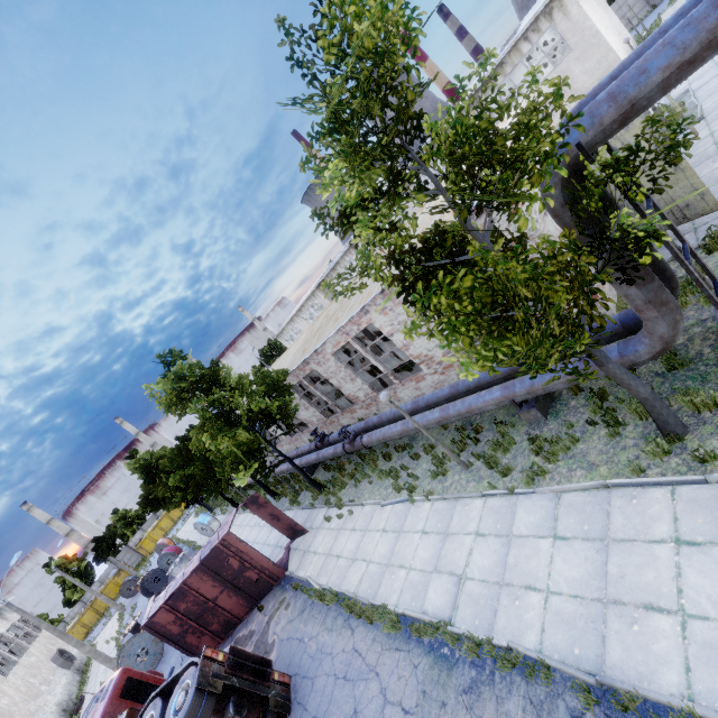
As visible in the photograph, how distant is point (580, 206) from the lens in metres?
5.40

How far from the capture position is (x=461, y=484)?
1030 cm

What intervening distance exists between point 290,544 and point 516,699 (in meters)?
12.6

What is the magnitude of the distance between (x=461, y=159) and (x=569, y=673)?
294 inches

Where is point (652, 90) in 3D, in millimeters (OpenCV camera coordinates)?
(3732, -3418, 4566)

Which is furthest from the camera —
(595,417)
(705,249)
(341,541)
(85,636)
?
(85,636)

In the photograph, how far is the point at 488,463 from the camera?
962 cm

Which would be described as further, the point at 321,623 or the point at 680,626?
the point at 321,623

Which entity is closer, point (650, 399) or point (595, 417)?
point (650, 399)

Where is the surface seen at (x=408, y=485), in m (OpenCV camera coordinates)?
(1.64, 4.15, 11.80)

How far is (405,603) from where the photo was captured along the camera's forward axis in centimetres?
888

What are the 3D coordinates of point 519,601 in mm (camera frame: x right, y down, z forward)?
(3008, 4538, 6707)

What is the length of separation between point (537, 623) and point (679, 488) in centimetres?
329

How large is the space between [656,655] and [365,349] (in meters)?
12.9

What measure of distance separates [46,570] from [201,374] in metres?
67.5

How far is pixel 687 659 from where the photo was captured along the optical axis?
4.57m

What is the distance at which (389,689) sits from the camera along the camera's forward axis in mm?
7574

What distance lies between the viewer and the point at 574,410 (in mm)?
8883

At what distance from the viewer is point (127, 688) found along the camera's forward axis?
13.1m

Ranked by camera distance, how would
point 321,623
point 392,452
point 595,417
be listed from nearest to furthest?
point 595,417 → point 321,623 → point 392,452

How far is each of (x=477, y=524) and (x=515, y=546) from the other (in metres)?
1.30

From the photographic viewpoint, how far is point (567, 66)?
23141 mm
